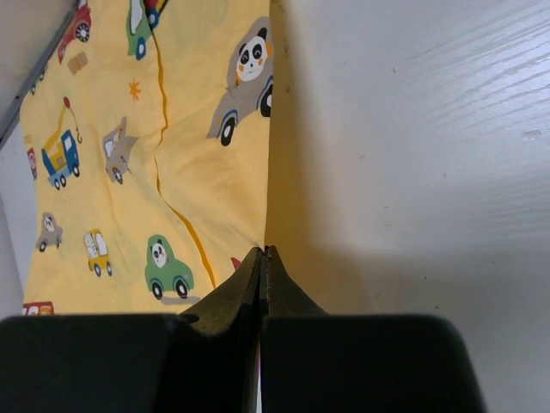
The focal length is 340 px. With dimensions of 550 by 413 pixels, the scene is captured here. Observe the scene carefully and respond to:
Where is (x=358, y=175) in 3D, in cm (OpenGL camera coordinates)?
(4.1, 1.7, -17.1)

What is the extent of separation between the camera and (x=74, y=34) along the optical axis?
1.209 ft

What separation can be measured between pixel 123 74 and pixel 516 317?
33.2 centimetres

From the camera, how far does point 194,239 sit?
25.2cm

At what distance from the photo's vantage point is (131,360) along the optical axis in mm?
31

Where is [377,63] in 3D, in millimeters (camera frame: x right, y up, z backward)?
(47, 68, -157)

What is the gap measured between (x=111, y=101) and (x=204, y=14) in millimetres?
152

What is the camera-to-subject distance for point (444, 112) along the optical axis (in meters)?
0.141

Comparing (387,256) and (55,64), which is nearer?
(387,256)

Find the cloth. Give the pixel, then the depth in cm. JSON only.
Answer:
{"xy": [172, 173], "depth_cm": 25.6}

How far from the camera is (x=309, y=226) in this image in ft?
0.638

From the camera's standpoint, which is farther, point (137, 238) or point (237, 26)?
point (137, 238)

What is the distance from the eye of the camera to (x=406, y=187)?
0.156 m

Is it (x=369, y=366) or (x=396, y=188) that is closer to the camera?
(x=369, y=366)

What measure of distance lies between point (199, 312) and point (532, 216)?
125 millimetres

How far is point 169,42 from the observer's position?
0.830ft

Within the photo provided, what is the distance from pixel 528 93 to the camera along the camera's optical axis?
12.2 cm

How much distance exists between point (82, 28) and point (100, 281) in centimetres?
27.5
